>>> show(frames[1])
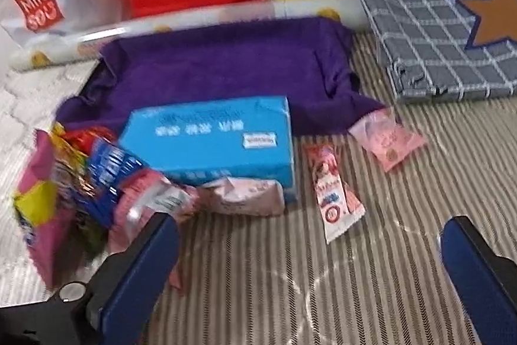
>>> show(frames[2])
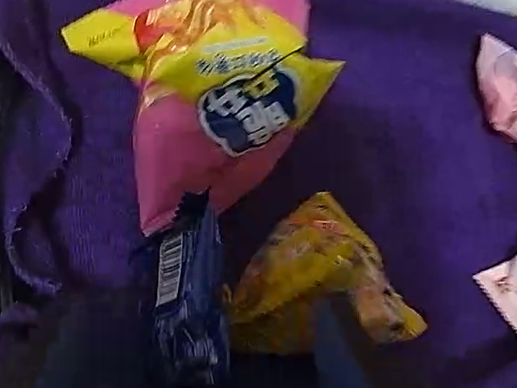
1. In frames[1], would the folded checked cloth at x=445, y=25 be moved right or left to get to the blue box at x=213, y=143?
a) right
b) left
b)
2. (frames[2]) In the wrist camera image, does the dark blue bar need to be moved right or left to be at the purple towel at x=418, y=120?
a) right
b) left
a)
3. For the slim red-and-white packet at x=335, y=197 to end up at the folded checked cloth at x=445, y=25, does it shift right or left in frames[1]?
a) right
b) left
a)
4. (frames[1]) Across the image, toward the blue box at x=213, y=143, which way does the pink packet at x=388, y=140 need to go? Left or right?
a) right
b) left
b)
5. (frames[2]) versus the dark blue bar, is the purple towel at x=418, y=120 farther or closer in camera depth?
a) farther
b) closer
a)
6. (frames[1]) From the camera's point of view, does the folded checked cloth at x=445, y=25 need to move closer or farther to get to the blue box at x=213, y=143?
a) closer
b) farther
a)
